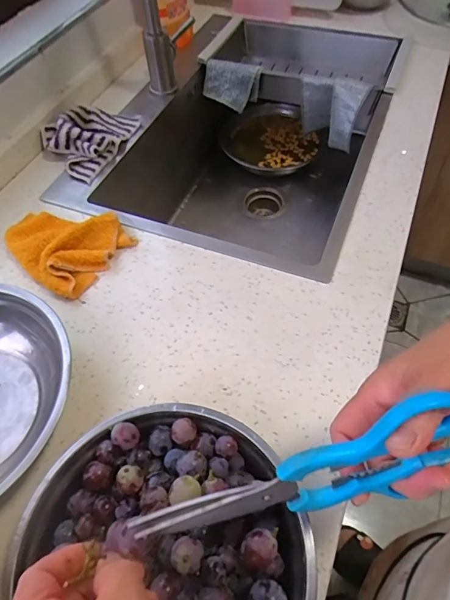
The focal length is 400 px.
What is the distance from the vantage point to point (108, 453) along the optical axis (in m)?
0.34

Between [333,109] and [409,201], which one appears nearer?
[409,201]

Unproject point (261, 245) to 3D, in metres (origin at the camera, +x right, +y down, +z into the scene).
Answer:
(0.076, -0.115, 0.842)

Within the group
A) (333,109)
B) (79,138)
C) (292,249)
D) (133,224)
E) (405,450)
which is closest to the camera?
(405,450)

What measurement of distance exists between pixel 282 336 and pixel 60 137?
0.46 meters

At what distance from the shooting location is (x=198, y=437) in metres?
0.35

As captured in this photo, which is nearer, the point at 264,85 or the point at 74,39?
the point at 74,39

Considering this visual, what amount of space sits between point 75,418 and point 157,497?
6.19 inches

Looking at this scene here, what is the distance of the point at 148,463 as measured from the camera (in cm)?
34.1

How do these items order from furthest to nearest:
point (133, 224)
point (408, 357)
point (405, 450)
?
point (133, 224), point (408, 357), point (405, 450)

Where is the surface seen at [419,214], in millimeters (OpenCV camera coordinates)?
(586, -257, 1210)

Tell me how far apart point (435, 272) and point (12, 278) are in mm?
1318

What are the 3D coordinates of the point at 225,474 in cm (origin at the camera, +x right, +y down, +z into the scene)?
(0.0, 14.1, 32.4)

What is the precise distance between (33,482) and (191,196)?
25.41 inches

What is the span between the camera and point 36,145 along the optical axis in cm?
63.8

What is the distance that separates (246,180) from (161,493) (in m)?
0.70

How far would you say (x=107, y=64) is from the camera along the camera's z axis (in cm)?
73.0

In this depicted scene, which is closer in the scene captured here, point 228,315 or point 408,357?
point 408,357

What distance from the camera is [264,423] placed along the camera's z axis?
1.315ft

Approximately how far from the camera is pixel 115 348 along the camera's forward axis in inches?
17.88

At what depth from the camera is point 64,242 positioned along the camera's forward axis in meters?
0.51

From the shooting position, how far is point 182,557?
27.2 centimetres

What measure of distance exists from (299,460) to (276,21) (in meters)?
0.94
